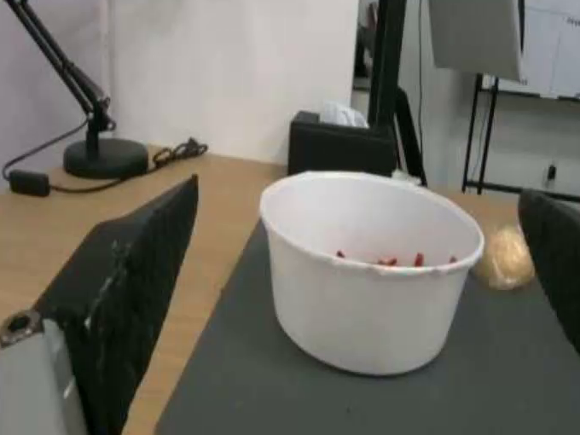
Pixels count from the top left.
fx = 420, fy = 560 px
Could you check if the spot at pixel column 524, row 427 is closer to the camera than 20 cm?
No

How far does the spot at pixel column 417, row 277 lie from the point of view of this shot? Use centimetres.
Close to 32.6 cm.

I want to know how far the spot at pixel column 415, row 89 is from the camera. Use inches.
That's 117.0 in.

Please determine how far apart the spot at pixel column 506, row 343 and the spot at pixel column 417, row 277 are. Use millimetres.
It's about 171 mm.

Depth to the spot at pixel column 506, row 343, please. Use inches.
Approximately 16.6 in.

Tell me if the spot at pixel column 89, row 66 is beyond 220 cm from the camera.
No

